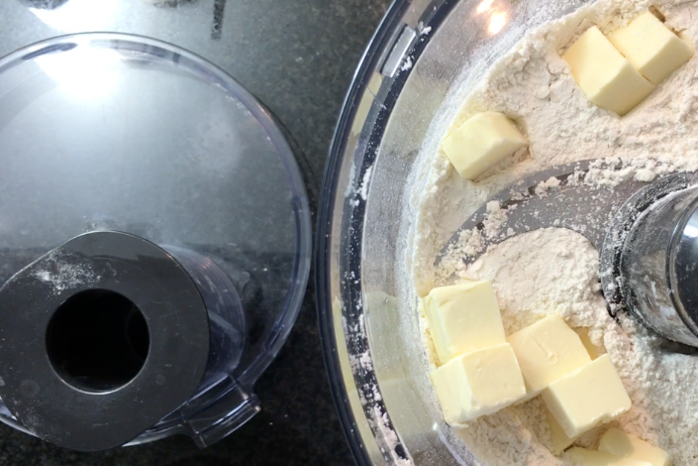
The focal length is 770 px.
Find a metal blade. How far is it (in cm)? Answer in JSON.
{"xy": [546, 209], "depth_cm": 26.2}
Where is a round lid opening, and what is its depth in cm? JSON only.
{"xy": [98, 340], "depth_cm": 25.8}
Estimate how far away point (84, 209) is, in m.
0.283
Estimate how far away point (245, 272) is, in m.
0.291
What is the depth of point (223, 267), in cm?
29.0
